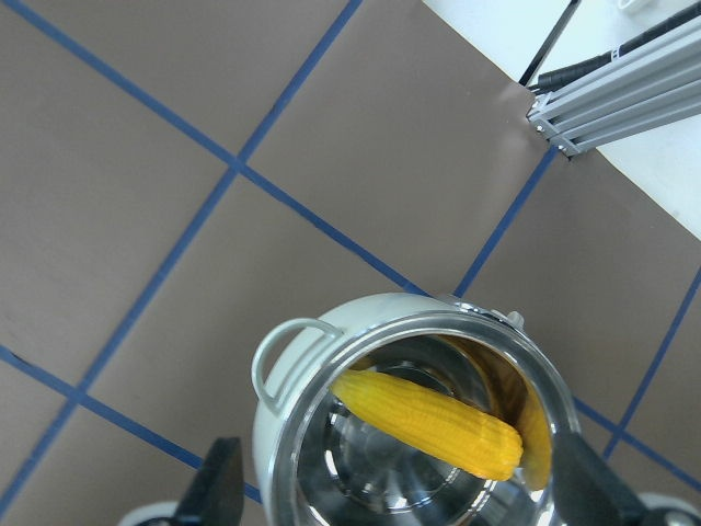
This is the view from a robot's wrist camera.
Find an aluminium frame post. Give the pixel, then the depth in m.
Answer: 612,99, 0.425 m
